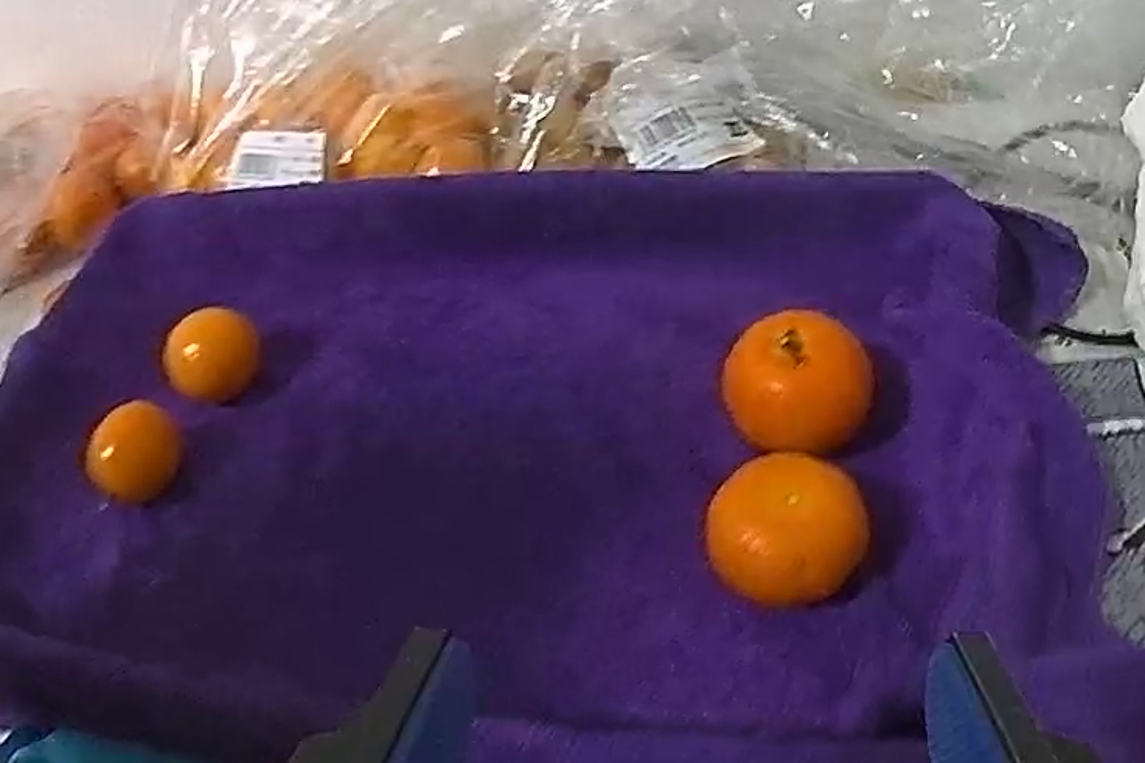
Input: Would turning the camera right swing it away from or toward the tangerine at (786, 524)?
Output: toward
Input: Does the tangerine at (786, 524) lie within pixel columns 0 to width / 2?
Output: no
